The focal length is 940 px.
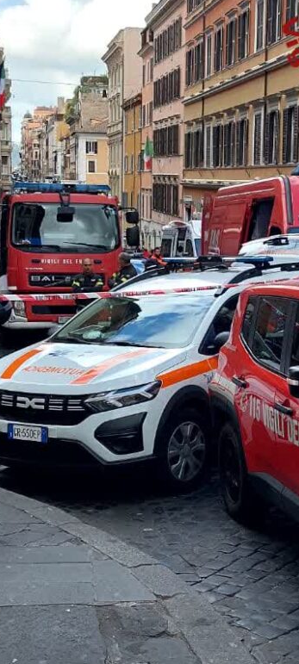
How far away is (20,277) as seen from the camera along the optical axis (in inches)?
644

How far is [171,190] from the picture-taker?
2078 inches

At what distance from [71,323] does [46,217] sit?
8.03 metres

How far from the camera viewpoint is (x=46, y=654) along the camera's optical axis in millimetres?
4419

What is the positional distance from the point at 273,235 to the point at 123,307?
4374 mm

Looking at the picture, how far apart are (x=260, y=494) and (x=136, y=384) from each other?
1466 mm

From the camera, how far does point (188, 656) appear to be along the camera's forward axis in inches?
174

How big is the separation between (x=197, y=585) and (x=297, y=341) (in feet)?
5.13

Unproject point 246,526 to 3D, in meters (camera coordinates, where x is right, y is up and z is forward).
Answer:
(0.68, -1.35, 6.62)

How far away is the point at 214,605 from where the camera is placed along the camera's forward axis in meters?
5.31

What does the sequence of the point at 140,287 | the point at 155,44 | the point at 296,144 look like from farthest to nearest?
the point at 155,44, the point at 296,144, the point at 140,287

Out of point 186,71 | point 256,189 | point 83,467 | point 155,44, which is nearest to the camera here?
point 83,467

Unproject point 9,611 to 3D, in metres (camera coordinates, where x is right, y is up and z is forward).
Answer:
(-0.71, -1.41, 4.87)

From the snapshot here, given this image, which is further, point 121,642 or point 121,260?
point 121,260

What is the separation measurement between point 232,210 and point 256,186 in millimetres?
1295

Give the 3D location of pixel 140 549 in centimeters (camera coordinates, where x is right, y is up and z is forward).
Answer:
(-5, -141, 622)

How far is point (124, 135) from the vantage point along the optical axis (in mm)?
74828

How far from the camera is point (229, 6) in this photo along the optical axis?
1511 inches

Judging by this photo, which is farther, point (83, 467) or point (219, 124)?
point (219, 124)

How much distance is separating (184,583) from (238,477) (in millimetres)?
1285

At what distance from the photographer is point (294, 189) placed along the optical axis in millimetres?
12545

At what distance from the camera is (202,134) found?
44421mm

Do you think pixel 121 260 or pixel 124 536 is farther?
pixel 121 260
